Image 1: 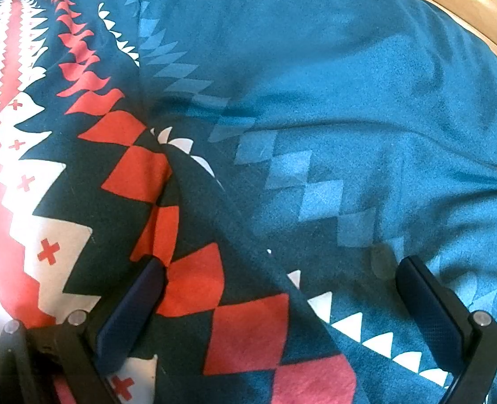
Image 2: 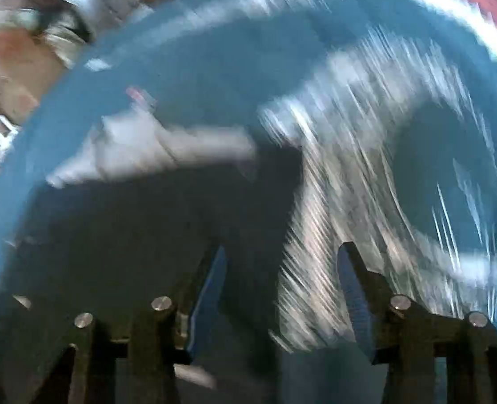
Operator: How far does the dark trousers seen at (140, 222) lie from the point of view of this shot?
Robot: about 275 millimetres
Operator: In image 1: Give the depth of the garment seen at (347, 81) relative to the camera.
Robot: about 127 millimetres
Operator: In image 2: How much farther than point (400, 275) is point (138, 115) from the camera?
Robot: about 212 millimetres
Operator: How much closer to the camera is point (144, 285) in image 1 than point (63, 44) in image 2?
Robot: 1337 millimetres
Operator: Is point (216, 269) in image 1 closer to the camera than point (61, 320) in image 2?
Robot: yes
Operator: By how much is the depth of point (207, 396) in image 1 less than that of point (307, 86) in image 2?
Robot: 218 millimetres
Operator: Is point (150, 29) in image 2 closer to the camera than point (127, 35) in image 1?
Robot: no
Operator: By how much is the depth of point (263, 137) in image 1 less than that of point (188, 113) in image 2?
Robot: 220 millimetres
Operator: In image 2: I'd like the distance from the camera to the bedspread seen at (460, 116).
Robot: about 192 millimetres
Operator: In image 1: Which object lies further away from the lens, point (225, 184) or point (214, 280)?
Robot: point (225, 184)
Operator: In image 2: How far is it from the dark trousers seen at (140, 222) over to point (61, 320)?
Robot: about 181 millimetres
